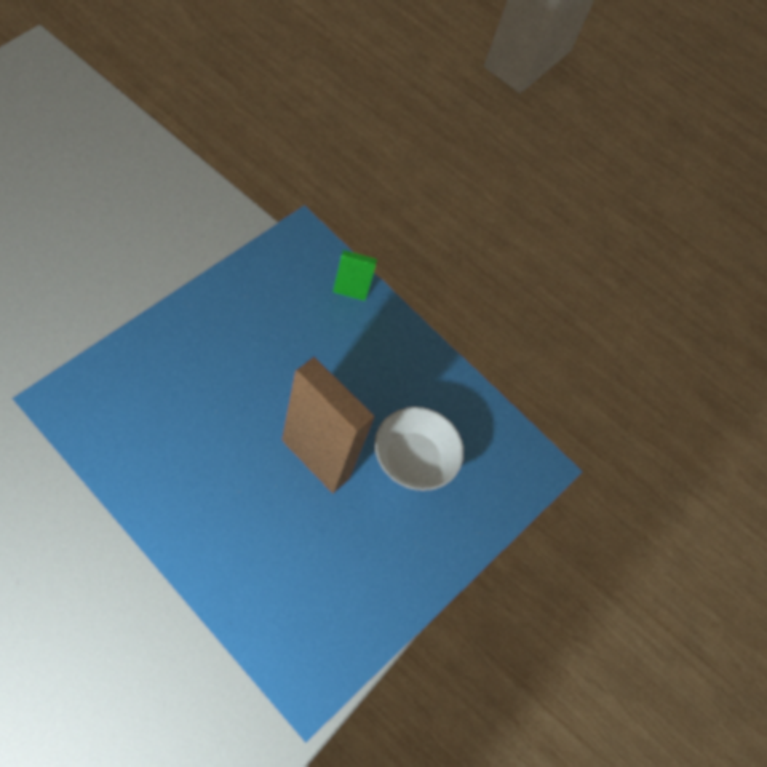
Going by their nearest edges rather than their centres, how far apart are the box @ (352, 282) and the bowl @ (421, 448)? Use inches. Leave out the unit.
6.0
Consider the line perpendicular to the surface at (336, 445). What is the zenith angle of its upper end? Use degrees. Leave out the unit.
90
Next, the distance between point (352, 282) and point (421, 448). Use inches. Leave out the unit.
7.9
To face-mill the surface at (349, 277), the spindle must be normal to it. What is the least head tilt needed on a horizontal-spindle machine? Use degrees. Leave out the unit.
0
